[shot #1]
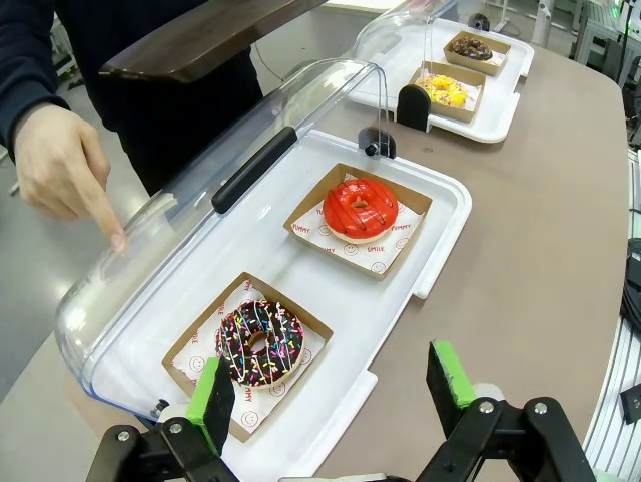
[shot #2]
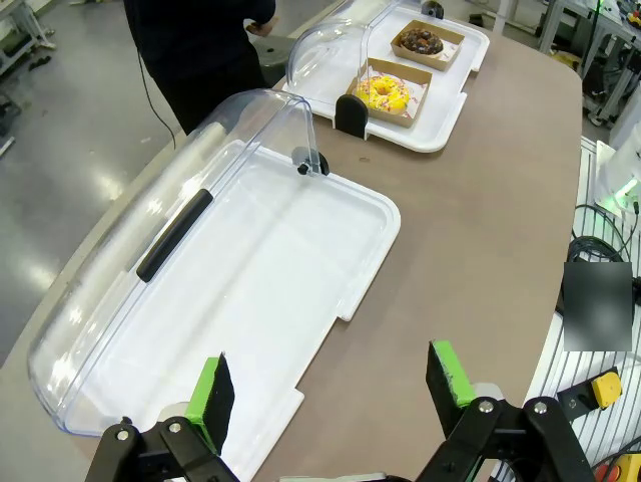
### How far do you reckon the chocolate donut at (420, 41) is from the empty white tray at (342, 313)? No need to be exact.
0.60m

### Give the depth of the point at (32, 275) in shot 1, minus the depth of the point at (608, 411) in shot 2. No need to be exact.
1.23m

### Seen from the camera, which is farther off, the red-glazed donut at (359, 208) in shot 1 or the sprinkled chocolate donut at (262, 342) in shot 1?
the red-glazed donut

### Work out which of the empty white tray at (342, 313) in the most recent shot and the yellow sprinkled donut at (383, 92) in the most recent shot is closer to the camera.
the empty white tray

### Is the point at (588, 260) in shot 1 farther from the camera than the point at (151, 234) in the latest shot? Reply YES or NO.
YES

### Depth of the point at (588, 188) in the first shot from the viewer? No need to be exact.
0.47m

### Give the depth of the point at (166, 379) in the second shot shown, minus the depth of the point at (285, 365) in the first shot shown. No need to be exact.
0.07m

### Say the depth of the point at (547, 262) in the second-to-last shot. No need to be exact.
0.41m

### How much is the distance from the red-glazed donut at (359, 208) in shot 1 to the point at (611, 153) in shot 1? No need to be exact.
0.52m

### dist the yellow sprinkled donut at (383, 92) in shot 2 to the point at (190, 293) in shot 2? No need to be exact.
0.46m

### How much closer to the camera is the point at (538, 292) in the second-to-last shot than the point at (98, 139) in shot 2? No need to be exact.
1.59m

